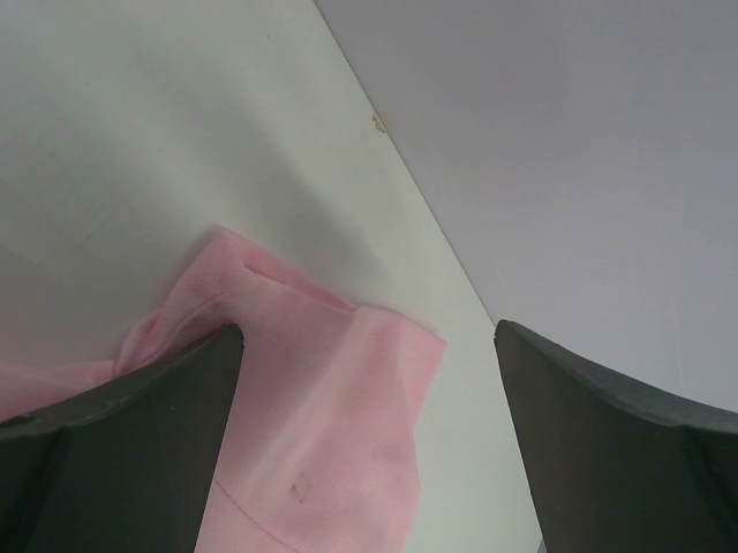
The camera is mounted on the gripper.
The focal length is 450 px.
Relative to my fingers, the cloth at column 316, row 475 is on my left.
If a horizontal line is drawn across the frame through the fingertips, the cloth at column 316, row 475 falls below it.
